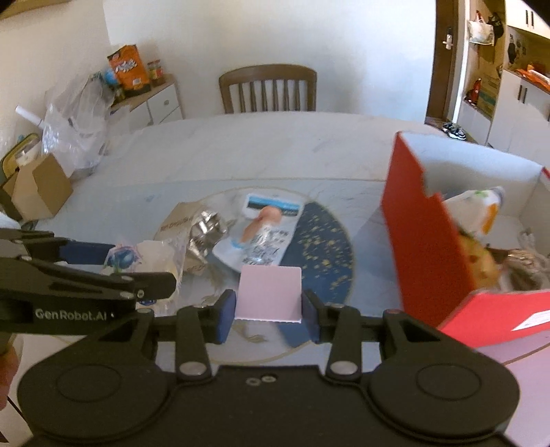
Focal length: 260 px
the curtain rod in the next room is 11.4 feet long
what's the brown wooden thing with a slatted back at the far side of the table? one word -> chair
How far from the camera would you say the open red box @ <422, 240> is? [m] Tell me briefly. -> Close to 0.186 m.
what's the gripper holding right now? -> a small pale pink square
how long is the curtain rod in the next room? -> the curtain rod is 11.4 feet long.
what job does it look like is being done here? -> sorting items on a table
